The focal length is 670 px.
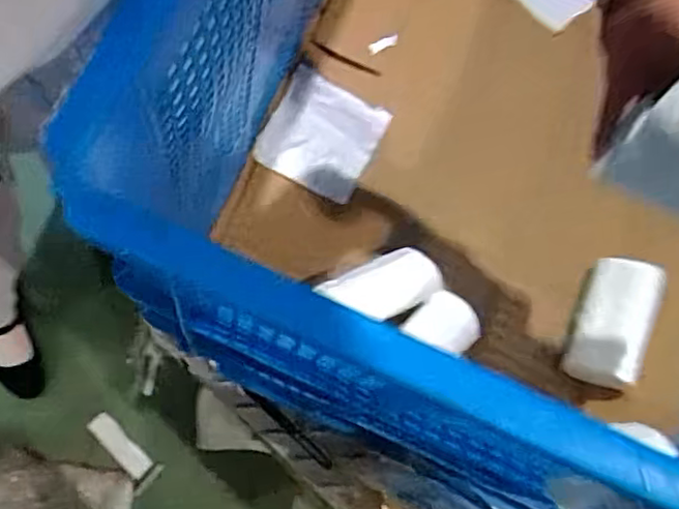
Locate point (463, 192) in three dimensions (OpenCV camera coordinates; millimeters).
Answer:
(153, -80, 920)

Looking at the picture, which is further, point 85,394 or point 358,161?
point 85,394

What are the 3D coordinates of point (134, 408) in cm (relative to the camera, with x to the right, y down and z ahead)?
(-36.4, 27.5, 115.5)

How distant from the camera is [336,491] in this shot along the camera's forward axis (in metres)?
0.739

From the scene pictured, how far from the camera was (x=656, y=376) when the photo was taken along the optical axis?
76.7cm

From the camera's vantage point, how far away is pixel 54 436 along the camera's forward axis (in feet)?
3.685

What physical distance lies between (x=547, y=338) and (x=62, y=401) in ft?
2.656

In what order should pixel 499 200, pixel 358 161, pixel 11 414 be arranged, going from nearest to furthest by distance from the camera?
pixel 358 161, pixel 499 200, pixel 11 414

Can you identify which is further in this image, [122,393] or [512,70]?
[122,393]

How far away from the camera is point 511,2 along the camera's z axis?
912 millimetres

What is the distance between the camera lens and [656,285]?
742mm

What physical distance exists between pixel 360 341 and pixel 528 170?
2.049 ft

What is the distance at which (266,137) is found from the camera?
31.44 inches

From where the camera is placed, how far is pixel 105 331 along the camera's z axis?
1182 millimetres

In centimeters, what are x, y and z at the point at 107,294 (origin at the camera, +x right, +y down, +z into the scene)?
(-43.0, 7.5, 119.5)

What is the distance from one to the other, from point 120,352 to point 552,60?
822 millimetres

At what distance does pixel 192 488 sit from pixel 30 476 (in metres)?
0.283

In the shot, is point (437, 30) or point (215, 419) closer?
point (437, 30)

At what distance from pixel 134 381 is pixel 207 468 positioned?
199 mm

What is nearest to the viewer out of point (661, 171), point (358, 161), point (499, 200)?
point (661, 171)

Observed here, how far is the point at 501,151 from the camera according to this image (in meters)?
0.892

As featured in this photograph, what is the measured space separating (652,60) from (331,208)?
1.165 ft

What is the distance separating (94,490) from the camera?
3.607ft
